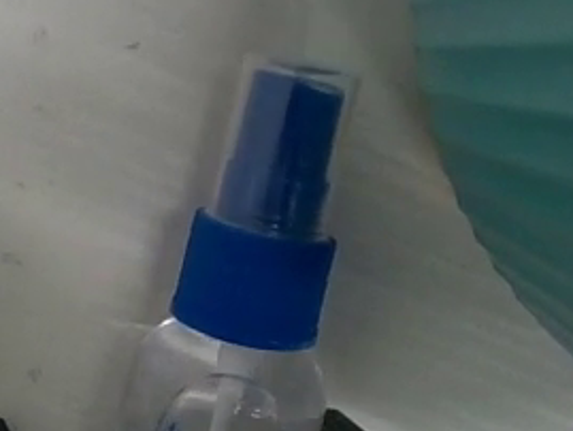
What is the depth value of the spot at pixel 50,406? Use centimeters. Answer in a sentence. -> The estimated depth of the spot at pixel 50,406 from the camera is 14.2 cm.
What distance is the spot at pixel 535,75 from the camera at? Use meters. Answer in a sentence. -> Along the camera's viewing axis, the spot at pixel 535,75 is 0.090 m out.
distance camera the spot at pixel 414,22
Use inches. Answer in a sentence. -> The range from the camera to the spot at pixel 414,22 is 5.4 in.
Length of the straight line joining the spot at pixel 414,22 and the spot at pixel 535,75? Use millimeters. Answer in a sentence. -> The direct distance between the spot at pixel 414,22 and the spot at pixel 535,75 works out to 50 mm.
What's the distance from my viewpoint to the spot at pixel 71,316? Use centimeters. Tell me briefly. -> The spot at pixel 71,316 sits 14.0 cm from the camera.
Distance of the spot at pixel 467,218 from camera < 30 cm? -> yes
